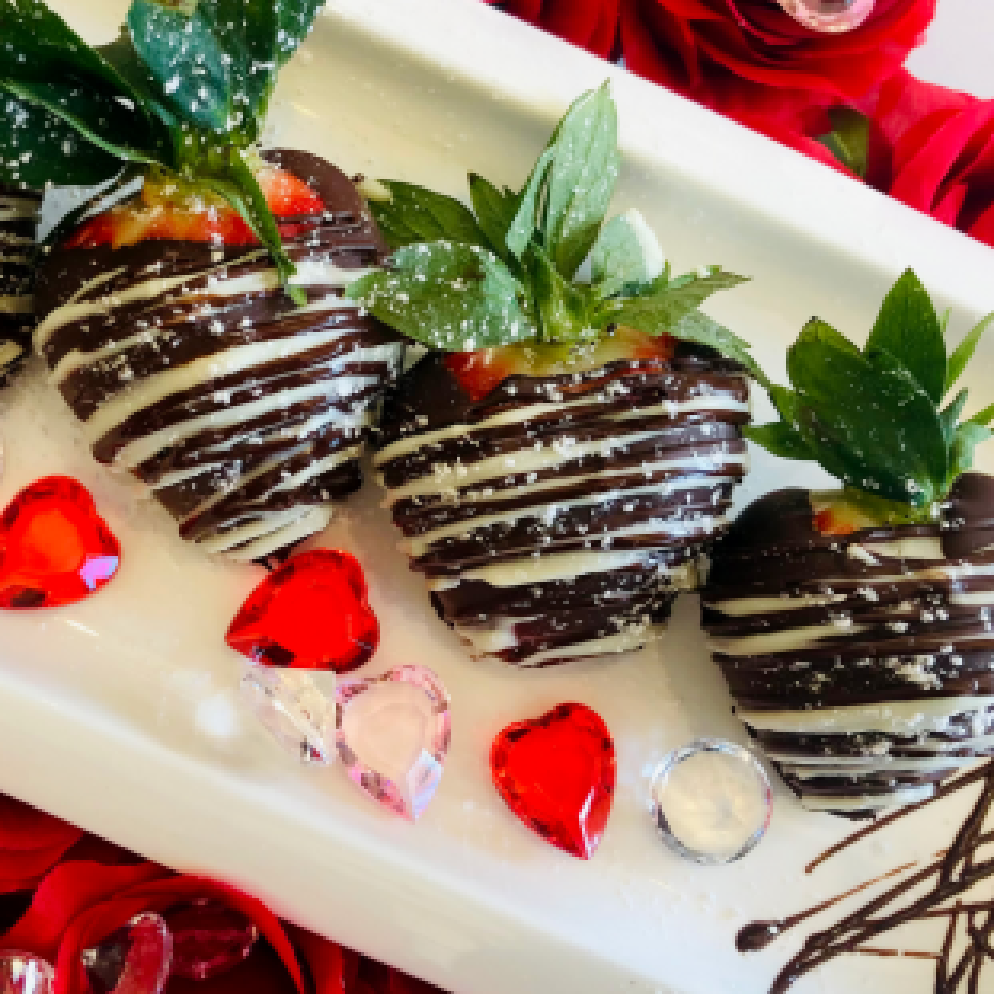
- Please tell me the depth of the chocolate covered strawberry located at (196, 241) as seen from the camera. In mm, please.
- 174 millimetres
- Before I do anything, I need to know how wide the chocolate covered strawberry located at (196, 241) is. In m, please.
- 0.036 metres
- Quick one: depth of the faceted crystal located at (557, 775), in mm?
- 193 millimetres
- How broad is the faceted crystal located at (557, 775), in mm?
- 15 millimetres
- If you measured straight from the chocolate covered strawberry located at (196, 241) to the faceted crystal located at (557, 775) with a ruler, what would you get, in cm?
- 7.8 centimetres
